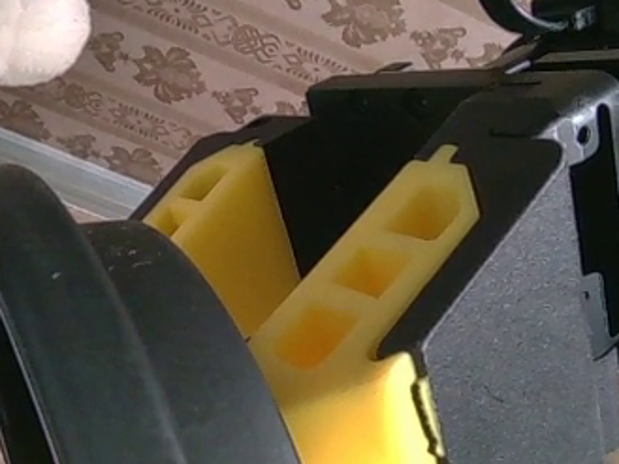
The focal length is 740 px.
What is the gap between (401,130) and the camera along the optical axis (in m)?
0.148

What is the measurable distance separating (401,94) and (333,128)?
22 millimetres

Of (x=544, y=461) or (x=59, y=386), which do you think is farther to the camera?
(x=544, y=461)

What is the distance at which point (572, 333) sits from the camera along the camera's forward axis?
0.108 m

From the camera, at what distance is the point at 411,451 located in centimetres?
9.2

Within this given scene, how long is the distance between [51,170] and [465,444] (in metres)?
0.764

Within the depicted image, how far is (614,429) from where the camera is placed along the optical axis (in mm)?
130

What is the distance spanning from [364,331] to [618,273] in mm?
54

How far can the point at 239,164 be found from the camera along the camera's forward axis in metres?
0.149

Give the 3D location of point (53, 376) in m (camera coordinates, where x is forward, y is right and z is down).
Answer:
(0.061, -0.022, 0.013)

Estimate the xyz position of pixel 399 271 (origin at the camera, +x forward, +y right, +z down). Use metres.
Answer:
(0.101, 0.012, 0.005)

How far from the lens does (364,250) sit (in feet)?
0.350

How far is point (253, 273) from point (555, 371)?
6.5 centimetres

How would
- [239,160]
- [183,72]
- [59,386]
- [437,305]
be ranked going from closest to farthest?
[59,386] → [437,305] → [239,160] → [183,72]

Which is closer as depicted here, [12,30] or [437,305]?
[437,305]

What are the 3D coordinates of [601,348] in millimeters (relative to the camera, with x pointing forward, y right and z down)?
(124, 47, 19)

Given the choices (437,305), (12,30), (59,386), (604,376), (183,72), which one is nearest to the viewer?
(59,386)

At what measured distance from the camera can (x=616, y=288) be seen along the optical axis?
0.126m

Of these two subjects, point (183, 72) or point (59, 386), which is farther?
point (183, 72)

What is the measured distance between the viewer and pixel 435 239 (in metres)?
0.101

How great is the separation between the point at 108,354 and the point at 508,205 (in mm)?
57

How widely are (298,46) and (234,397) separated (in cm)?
61.9

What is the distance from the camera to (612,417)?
0.424 feet
